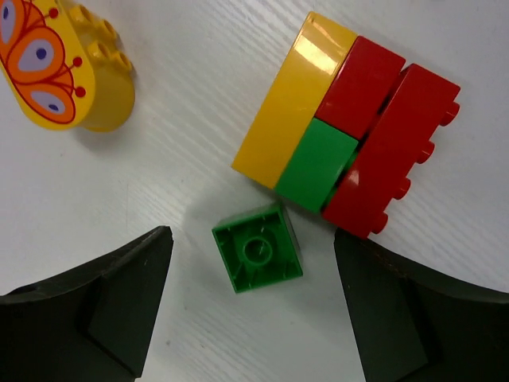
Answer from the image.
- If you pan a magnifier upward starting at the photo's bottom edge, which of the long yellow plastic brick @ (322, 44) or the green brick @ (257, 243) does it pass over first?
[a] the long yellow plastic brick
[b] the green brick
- b
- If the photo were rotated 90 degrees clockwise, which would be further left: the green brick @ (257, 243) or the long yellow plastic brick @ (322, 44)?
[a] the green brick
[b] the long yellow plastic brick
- a
